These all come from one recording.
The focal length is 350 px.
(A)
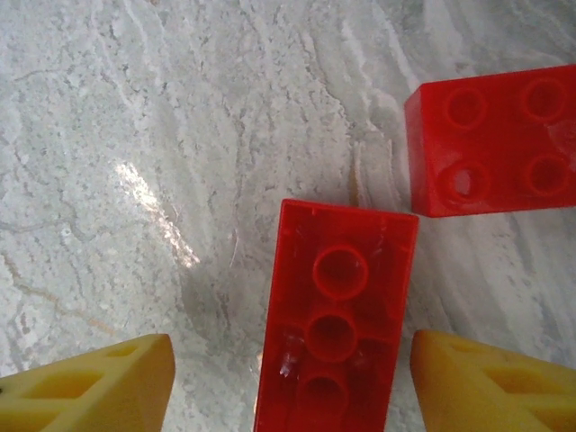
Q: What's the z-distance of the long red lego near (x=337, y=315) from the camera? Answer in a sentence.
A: The distance from the camera to the long red lego near (x=337, y=315) is 8.5 cm.
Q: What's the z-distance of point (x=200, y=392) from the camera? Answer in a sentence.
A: The estimated depth of point (x=200, y=392) from the camera is 11.3 cm.
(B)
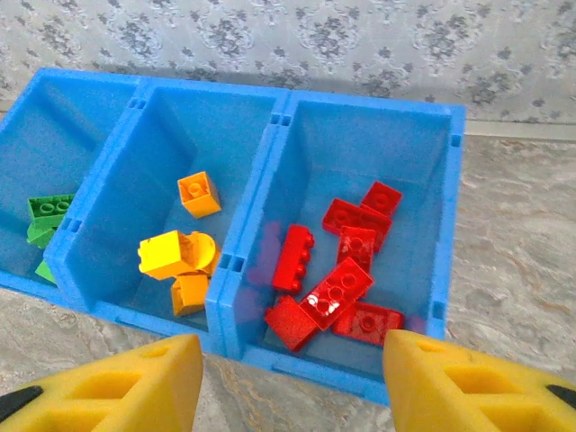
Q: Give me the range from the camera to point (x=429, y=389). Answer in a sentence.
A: The z-distance from the camera to point (x=429, y=389) is 6.5 cm.
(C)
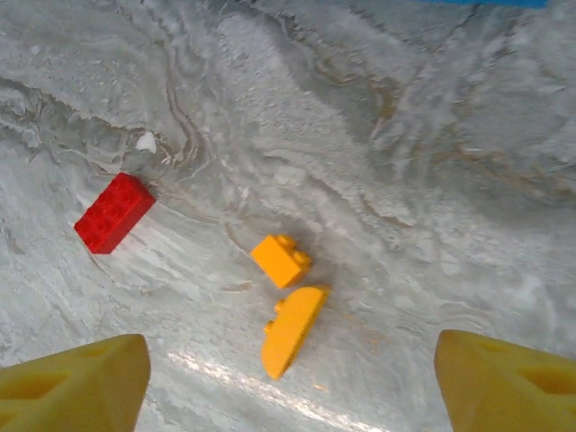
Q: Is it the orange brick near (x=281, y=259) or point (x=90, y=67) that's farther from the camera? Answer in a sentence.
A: Comparing how far the orange brick near (x=281, y=259) and point (x=90, y=67) are from the camera, the farther is point (x=90, y=67).
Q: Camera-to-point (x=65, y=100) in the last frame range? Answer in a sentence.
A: Point (x=65, y=100) in the last frame has a depth from the camera of 33.5 cm.
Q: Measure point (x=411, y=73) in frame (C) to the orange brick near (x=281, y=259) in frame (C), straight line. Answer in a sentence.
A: The Euclidean distance from point (x=411, y=73) in frame (C) to the orange brick near (x=281, y=259) in frame (C) measures 15.8 cm.
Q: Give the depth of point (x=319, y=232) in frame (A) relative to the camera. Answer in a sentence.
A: Point (x=319, y=232) in frame (A) is at a depth of 8.6 cm.
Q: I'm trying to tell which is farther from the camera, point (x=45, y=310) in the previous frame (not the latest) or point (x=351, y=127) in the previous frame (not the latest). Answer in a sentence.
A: Between point (x=351, y=127) in the previous frame (not the latest) and point (x=45, y=310) in the previous frame (not the latest), the one that lies farther from the camera is point (x=45, y=310) in the previous frame (not the latest).
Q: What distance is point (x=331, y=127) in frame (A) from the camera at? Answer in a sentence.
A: Point (x=331, y=127) in frame (A) appears at a camera distance of 10.2 cm.
